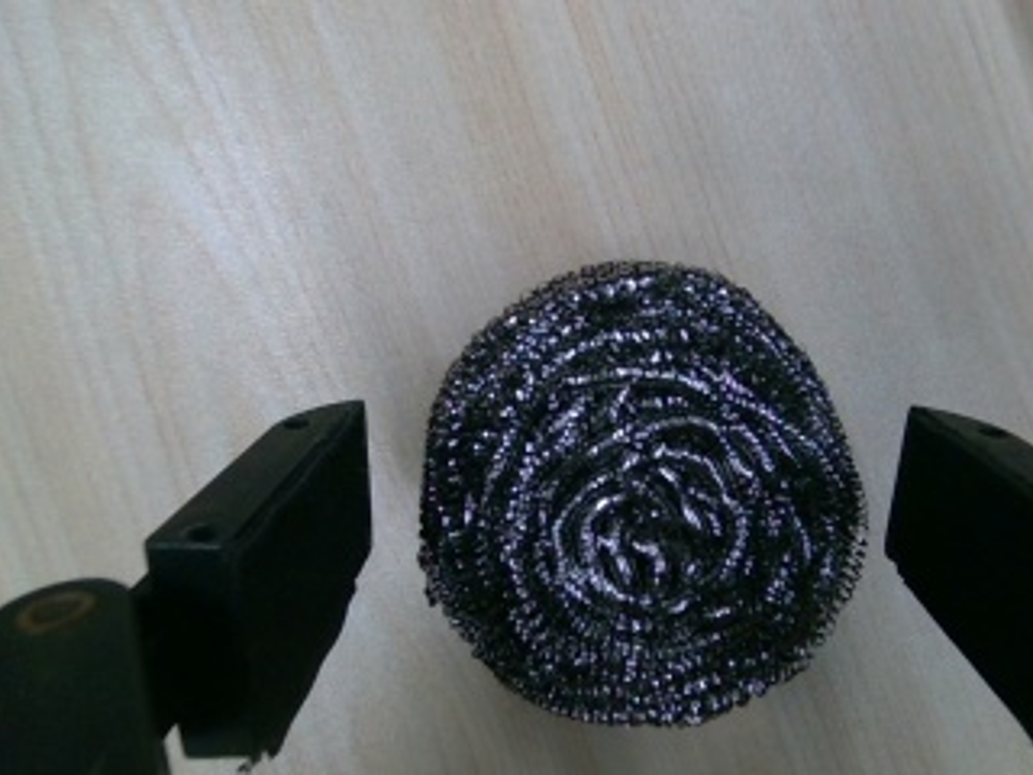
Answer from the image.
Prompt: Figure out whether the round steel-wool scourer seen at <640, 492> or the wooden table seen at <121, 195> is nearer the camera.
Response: the round steel-wool scourer

